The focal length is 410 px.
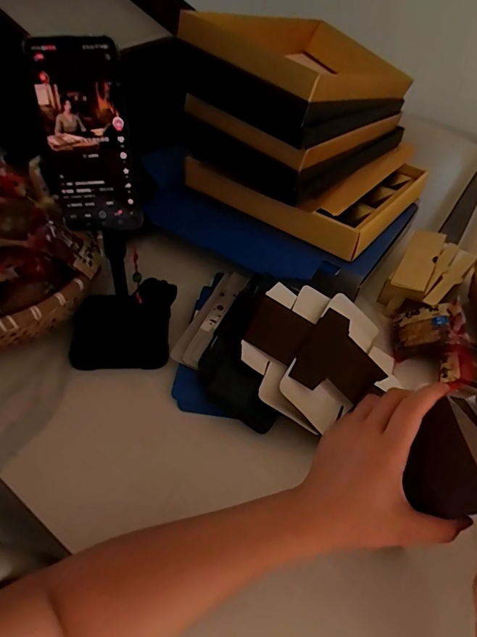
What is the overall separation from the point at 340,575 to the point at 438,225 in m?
0.89

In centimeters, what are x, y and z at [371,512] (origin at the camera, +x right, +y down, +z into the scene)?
(10.0, 14.6, 30.7)

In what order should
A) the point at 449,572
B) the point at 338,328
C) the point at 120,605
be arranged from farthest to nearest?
the point at 338,328 → the point at 449,572 → the point at 120,605

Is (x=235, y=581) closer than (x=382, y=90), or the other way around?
(x=235, y=581)

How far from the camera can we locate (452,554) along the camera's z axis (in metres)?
0.39

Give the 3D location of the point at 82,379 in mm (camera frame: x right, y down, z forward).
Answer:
(-193, 75, 504)

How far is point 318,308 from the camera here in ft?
1.83

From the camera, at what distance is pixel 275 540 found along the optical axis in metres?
0.31

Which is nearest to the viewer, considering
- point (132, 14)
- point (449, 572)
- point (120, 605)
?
point (120, 605)

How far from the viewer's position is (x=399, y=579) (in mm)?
395

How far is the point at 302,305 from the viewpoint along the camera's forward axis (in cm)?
55.4

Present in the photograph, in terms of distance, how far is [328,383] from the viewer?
0.49 metres

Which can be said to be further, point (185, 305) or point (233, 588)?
point (185, 305)

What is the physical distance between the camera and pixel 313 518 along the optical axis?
31.0cm

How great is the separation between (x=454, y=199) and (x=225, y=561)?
0.99 metres

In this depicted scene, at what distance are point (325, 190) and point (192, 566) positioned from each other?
54.0 cm

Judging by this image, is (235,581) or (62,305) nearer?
(235,581)

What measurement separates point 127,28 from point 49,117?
1.984 feet

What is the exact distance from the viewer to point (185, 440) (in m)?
0.50

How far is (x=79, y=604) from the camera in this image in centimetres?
29.3

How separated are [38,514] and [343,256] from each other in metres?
0.49

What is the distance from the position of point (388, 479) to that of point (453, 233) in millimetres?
874

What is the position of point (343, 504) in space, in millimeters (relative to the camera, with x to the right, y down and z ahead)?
(80, 141, 310)
